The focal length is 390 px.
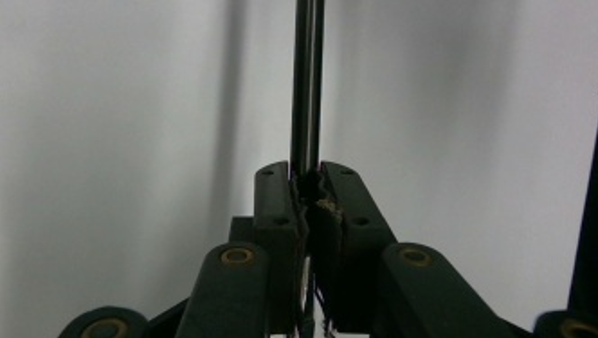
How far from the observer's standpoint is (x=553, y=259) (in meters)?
0.19

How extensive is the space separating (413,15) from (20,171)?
173 millimetres

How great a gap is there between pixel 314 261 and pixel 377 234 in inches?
0.81

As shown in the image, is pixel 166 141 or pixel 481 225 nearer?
pixel 166 141

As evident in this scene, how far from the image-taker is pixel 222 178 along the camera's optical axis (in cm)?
15.8

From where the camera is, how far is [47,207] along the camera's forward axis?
14.6cm

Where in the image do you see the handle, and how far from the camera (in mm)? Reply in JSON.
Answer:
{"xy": [305, 67], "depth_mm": 94}

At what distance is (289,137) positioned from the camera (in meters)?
0.16

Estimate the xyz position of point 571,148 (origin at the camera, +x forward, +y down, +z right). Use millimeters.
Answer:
(187, -9, 122)

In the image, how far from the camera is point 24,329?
0.477 feet

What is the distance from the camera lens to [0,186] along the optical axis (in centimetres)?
14.3

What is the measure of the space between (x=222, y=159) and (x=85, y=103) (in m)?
0.06

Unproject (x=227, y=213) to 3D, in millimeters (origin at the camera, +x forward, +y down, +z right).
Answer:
(159, 18, -30)

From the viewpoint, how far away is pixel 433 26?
173mm

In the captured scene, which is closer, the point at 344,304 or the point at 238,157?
the point at 344,304

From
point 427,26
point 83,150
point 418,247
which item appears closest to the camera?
point 418,247

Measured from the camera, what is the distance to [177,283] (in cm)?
15.6

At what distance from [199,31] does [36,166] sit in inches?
3.31
